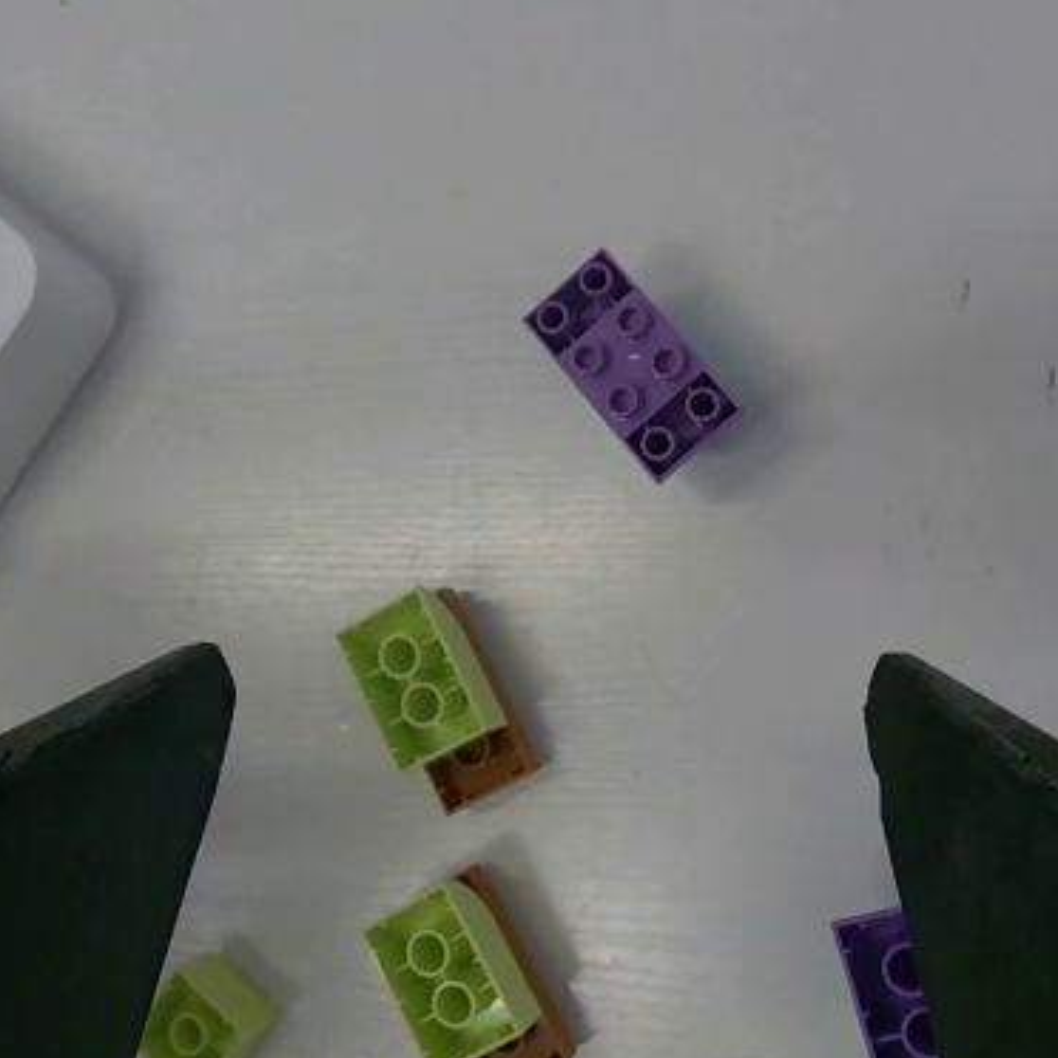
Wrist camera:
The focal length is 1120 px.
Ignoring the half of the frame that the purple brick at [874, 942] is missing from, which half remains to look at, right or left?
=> right
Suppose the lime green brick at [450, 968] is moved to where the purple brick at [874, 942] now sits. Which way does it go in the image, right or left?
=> right
